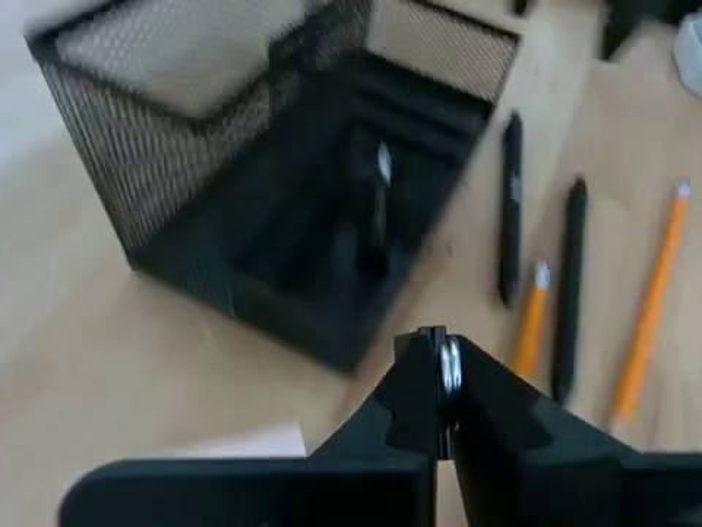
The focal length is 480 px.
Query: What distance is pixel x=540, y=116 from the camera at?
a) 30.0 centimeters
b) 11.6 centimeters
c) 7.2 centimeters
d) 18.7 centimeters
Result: a) 30.0 centimeters
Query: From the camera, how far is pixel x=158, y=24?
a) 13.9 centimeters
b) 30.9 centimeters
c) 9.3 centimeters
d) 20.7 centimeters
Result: b) 30.9 centimeters
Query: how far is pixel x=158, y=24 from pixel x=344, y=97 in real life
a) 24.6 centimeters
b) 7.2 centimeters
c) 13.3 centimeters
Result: c) 13.3 centimeters
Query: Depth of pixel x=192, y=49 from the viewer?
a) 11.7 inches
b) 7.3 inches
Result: a) 11.7 inches
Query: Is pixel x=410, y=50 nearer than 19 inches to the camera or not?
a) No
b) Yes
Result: b) Yes
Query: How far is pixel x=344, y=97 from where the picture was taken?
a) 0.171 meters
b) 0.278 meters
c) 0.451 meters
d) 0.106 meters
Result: b) 0.278 meters
